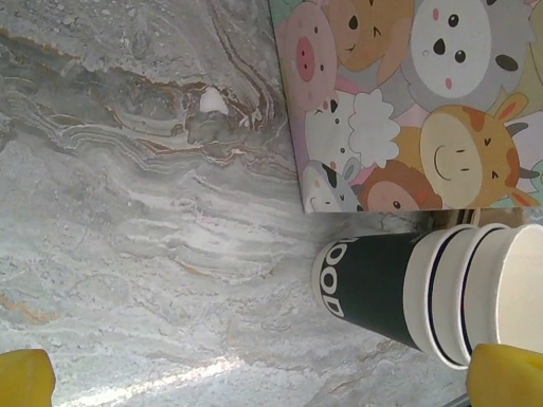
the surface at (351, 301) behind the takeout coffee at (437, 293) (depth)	0.06 metres
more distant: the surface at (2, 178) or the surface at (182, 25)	the surface at (182, 25)
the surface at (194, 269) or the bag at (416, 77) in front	the bag at (416, 77)
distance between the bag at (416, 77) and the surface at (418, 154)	0.04 metres
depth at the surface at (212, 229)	0.28 metres
